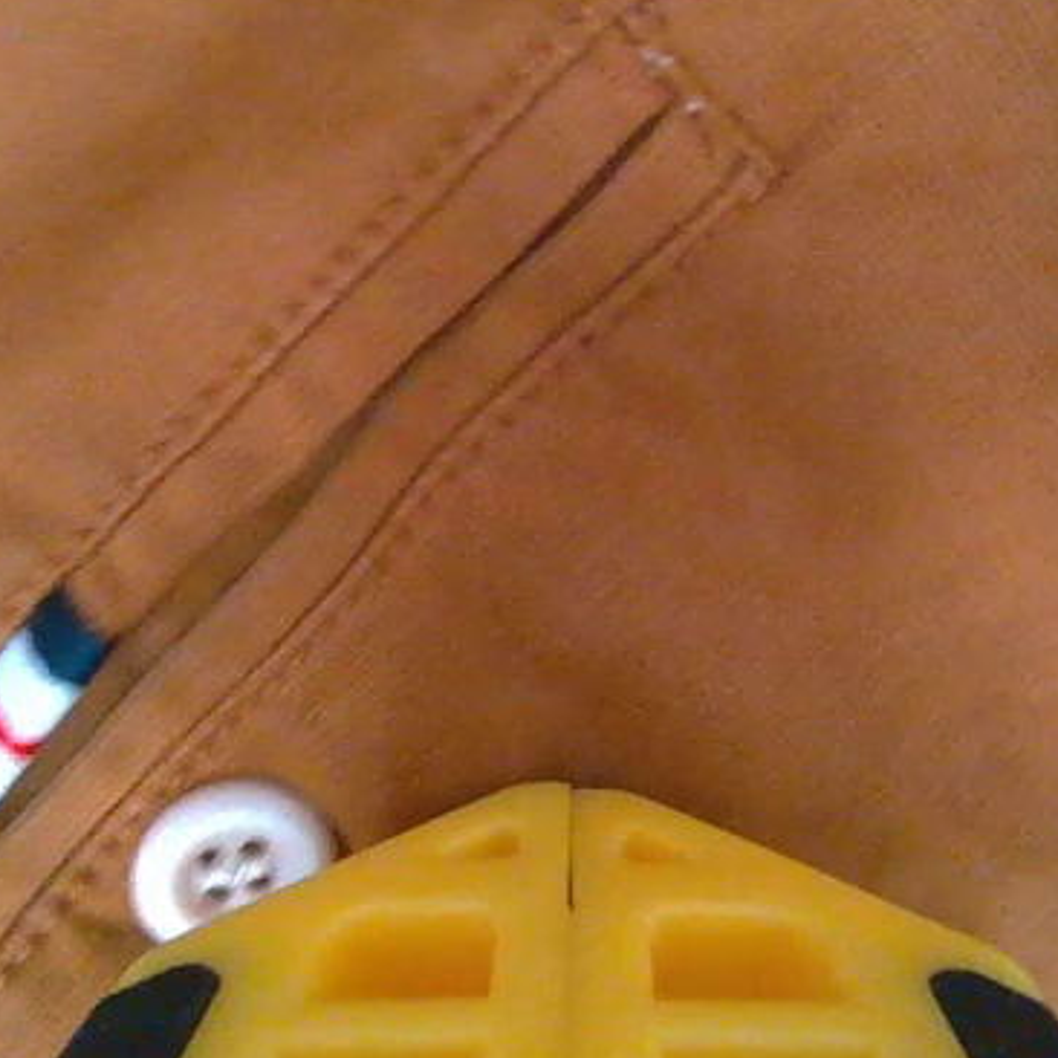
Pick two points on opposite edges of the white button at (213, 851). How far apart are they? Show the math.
Actual size ≈ 1.7 cm
Endpoints: (131, 890), (309, 807)
Size in pixels = √((309 − 131)² + (890 − 807)²) = 196 px
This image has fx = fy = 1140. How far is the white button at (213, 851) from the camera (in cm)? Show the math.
Distance from the camera = focal length × actual size ÷ size in pixels = 1140 × 1.7 ÷ 196 = 9.9 cm
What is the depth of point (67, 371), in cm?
9.0
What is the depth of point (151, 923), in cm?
9.7
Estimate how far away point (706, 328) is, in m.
0.088
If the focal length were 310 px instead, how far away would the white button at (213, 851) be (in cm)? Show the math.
Distance from the camera = focal length × actual size ÷ size in pixels = 310 × 1.7 ÷ 196 = 2.7 cm
